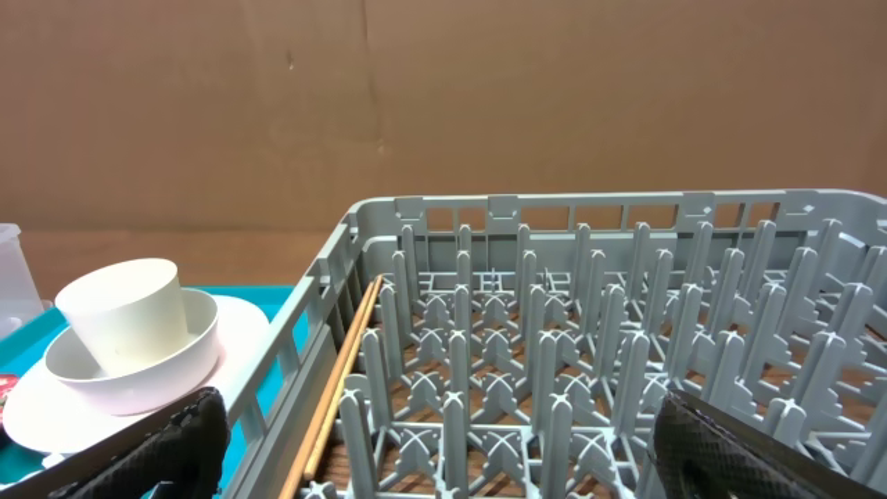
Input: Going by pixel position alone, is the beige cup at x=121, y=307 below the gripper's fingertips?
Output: No
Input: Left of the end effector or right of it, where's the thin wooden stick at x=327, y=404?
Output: Left
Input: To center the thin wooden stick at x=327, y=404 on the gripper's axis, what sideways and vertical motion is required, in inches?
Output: 3.1 in to the left, 6.1 in down
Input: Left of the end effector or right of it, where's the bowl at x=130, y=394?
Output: Left
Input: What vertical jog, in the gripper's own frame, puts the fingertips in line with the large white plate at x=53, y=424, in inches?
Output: 6.9 in down
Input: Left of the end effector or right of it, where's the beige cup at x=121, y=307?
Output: Left
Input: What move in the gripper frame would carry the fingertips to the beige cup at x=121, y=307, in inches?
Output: 8.6 in to the left, 3.6 in down, 7.4 in forward
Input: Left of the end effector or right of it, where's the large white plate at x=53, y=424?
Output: Left
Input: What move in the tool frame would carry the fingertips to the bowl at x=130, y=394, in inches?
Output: 8.6 in to the left, 6.0 in down, 6.7 in forward
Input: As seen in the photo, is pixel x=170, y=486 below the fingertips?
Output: Yes
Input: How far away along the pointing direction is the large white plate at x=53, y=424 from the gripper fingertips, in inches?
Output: ~6.4 in
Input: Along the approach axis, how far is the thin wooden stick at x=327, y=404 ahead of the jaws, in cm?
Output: ~16.4 cm
